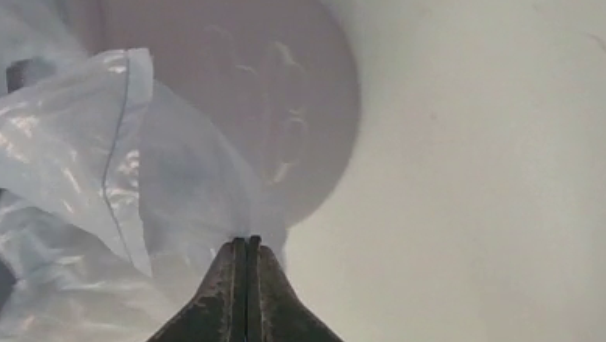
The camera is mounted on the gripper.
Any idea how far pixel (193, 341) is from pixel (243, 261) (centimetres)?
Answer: 4.1 cm
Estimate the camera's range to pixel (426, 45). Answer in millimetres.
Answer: 429 mm
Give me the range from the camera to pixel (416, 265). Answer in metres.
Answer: 0.439 m
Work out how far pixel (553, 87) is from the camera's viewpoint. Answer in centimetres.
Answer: 39.6 cm
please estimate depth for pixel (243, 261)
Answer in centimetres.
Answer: 12.9 cm
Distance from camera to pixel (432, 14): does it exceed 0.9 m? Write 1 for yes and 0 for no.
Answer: 0
